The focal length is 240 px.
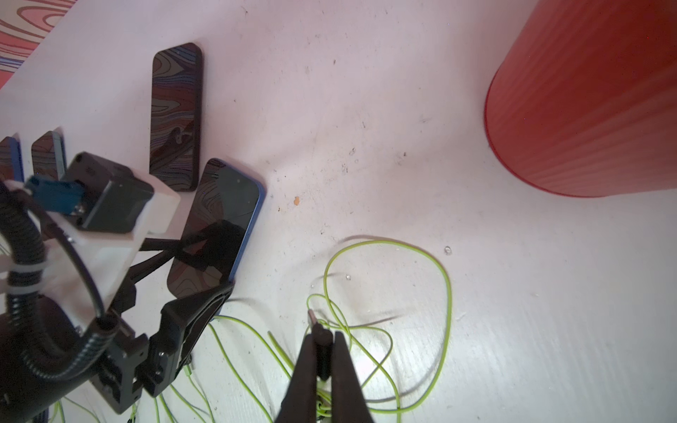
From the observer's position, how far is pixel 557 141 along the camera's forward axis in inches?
4.07

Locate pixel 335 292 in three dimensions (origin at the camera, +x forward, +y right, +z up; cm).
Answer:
(20.3, 0.7, -6.5)

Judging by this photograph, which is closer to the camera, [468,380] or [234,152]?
[468,380]

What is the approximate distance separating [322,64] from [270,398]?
291mm

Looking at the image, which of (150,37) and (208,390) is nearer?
(208,390)

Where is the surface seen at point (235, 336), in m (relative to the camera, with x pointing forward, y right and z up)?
(0.239, -0.092, -0.117)

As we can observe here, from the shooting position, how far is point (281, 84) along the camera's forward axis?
0.225 metres

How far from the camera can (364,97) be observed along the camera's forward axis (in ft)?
0.648

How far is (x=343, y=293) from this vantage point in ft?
0.658

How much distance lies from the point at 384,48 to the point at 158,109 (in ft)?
0.857

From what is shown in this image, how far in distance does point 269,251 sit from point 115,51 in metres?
0.345

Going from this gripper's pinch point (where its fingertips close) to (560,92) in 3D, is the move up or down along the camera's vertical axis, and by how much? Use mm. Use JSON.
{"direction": "up", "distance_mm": 93}

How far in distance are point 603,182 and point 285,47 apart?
0.242 meters

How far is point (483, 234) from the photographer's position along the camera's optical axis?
166 mm

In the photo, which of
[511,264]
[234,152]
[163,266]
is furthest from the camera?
[163,266]

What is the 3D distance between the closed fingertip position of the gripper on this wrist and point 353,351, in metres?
0.119

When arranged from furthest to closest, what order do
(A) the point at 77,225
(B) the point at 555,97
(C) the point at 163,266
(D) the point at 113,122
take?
(D) the point at 113,122
(C) the point at 163,266
(A) the point at 77,225
(B) the point at 555,97

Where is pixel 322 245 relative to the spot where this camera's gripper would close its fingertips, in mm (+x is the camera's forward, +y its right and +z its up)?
(113, -5, 23)

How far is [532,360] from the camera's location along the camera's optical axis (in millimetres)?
155

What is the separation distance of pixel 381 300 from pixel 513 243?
10.0 cm

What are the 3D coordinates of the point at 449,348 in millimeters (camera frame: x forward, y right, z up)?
(172, 89, -93)

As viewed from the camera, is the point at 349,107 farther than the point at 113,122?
No

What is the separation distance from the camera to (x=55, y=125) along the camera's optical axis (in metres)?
0.369

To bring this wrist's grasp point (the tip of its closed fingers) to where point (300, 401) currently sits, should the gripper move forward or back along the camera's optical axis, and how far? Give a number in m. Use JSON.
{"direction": "back", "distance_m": 0.032}

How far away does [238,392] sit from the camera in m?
0.236

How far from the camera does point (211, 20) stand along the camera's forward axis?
260mm

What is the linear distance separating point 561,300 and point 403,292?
0.316ft
